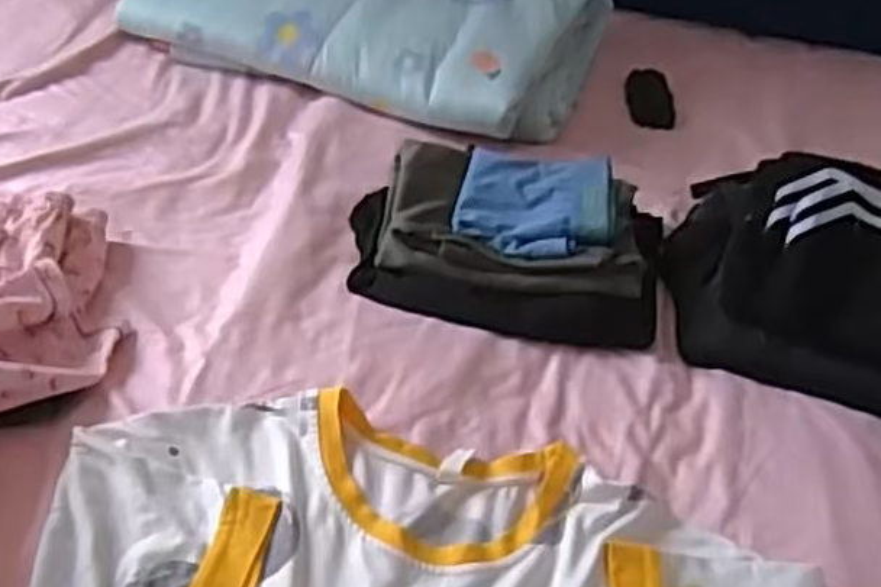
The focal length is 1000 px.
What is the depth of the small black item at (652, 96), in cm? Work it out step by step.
Edges: (649, 68), (649, 129)
Physical span: about 7.6 cm
Span in pixels = 129 - 68 = 61 px
Depth = focal length * physical span / span in pixels = 1000 * 7.6 / 61 = 124.6 cm
